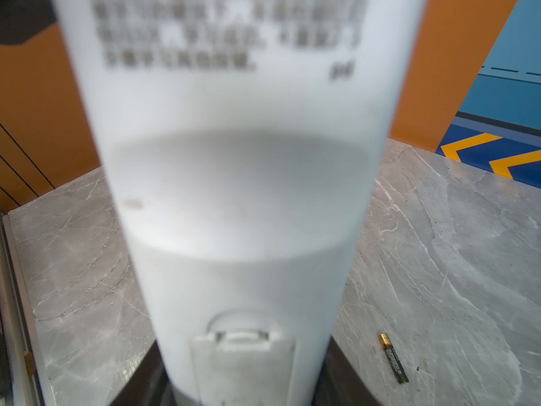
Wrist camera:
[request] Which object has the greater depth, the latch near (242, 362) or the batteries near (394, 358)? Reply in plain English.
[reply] The batteries is deeper.
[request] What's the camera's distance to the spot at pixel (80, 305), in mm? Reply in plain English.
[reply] Around 300 mm.
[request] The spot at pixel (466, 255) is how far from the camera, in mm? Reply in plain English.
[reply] Roughly 356 mm from the viewpoint.
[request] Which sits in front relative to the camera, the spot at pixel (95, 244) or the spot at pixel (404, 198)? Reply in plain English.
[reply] The spot at pixel (95, 244), it seems.
